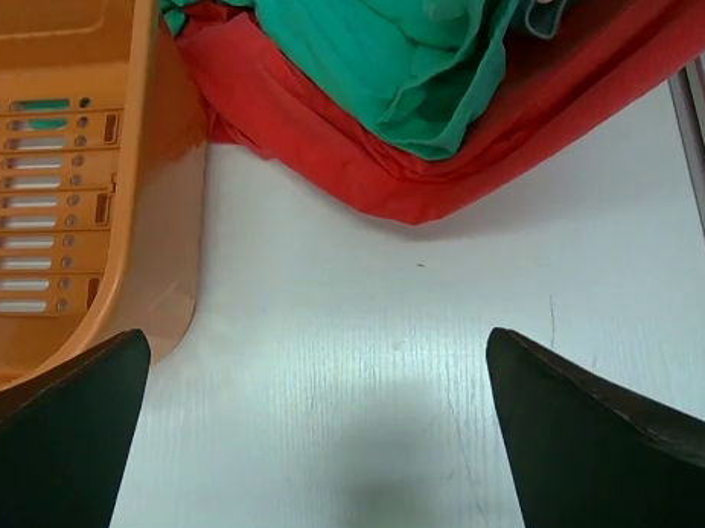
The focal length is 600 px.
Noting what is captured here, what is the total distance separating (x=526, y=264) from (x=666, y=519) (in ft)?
1.159

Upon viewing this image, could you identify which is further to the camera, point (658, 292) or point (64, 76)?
point (64, 76)

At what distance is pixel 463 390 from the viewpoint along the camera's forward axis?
402 millimetres

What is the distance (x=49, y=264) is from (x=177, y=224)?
5.40 inches

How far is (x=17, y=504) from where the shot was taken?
0.085 meters

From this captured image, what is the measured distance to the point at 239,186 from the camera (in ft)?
1.463

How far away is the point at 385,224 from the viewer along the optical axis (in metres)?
0.431

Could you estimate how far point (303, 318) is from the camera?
420mm

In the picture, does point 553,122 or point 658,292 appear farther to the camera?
point 658,292

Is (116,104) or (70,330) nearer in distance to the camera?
(70,330)

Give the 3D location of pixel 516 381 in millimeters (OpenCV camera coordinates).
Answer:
(36, 26, 132)

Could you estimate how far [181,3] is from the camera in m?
0.438

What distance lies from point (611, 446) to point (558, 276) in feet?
1.120

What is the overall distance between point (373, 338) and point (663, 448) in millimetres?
337

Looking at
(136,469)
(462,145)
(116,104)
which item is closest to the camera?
(462,145)

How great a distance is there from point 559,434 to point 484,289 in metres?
0.312

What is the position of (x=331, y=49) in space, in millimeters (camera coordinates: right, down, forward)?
(-14, -143, 397)

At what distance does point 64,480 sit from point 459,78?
318 mm

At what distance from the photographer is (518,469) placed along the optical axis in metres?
0.131

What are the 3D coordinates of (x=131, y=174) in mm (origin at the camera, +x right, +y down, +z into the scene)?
(-103, -42, 271)

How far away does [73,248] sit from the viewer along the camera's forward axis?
42.4cm

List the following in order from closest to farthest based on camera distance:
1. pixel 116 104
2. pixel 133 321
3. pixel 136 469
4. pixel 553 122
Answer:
1. pixel 133 321
2. pixel 553 122
3. pixel 136 469
4. pixel 116 104

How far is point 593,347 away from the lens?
40.3cm
